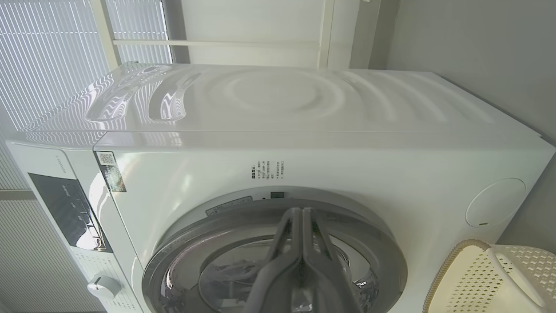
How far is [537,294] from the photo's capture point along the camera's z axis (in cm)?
33.1

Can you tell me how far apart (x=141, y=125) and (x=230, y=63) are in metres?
0.968

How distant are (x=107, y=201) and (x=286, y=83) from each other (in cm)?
42.8

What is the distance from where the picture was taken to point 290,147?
1.296 feet

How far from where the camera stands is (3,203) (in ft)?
5.505

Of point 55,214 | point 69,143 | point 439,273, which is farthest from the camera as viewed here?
point 439,273

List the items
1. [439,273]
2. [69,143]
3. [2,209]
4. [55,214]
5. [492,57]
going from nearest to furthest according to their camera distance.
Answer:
[69,143] < [55,214] < [439,273] < [492,57] < [2,209]

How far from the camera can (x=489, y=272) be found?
1.650 feet

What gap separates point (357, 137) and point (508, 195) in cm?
29.7

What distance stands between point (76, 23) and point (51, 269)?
67.02 inches

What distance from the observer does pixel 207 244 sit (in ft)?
1.402

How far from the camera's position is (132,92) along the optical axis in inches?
22.44

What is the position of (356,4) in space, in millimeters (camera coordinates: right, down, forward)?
(326, -633, 1240)

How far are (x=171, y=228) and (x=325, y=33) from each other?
1056 mm

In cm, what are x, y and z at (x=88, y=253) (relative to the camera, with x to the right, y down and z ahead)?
(-33.4, 16.9, 48.6)

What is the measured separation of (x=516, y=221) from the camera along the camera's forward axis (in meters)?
0.499

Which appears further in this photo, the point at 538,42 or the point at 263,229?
the point at 538,42

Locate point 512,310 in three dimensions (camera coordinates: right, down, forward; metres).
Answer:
(0.470, 0.307, 0.495)

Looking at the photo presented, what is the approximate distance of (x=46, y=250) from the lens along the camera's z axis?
1868 millimetres

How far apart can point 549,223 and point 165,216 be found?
64.3 centimetres

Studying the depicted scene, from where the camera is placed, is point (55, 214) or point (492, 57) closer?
point (55, 214)

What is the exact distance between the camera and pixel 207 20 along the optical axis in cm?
125.5
